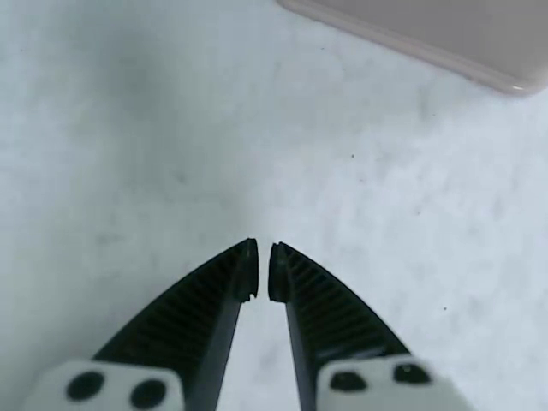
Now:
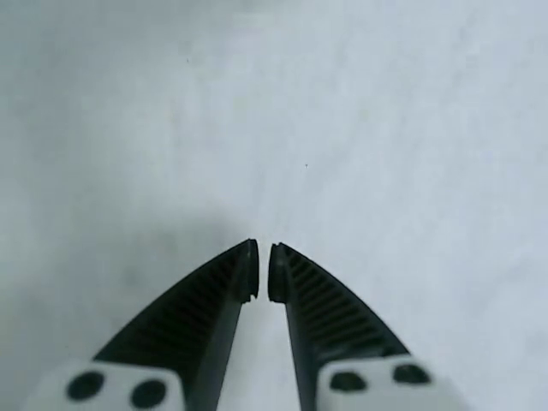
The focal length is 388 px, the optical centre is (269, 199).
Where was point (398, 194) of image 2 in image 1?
[528, 360]
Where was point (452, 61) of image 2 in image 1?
out of view
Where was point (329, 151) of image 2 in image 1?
[469, 298]
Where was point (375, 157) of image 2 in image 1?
[514, 316]
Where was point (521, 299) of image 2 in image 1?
out of view
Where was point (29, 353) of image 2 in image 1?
out of view
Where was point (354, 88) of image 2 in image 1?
[509, 238]
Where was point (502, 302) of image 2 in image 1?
out of view
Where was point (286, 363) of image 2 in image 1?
out of view
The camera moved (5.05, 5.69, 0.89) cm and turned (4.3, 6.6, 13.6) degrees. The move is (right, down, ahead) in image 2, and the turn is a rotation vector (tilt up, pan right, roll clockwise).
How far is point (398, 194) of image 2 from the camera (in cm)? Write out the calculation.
In image 1: (528, 360)
Lens distortion: small
With the camera's turn undone = (528, 360) rotated by (-4.3, -6.6, -13.6) degrees = (506, 324)
Shift in y = 324 − 194 = 130 px
Pixels from centre = 324 − 199 = 125 px
Depth = (focal length × move down − pixels from centre × move ahead) / shift = (388 × 5.69 − 125 × 0.89) / 130 = (2207.72 − 111.25) / 130 = 2096.47 / 130 = 16.1 cm
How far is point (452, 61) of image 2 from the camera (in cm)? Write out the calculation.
In image 1: out of view, so can't triangulate
Estimated depth ≈ 17.9 cm
